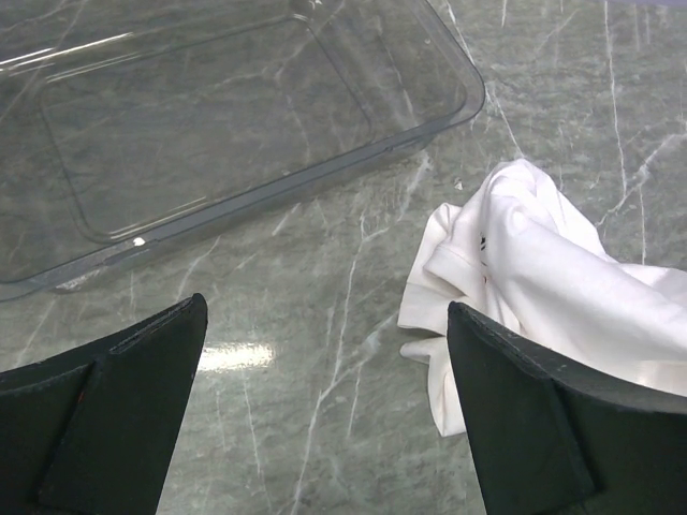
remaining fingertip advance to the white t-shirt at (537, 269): 0.097 m
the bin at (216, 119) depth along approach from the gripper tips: 0.290 m
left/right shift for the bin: 0.123 m to the left
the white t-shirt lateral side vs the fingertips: right
